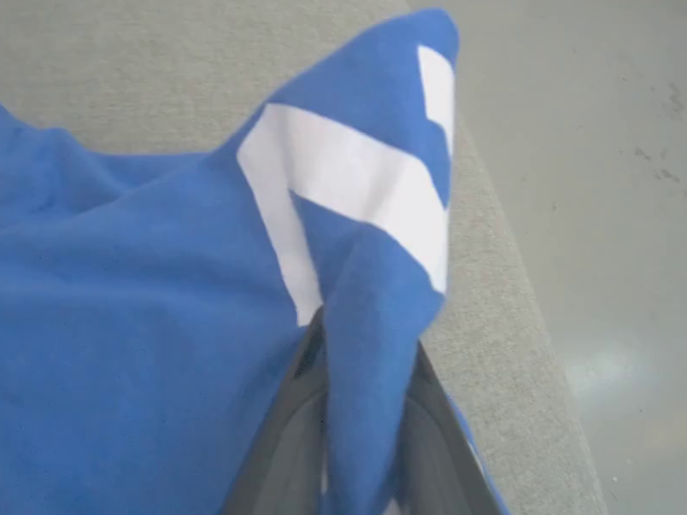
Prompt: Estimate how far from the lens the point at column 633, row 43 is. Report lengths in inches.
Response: 33.2 in

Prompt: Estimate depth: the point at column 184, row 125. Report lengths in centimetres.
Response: 19.8 cm

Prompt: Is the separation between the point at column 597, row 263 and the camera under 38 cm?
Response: nope

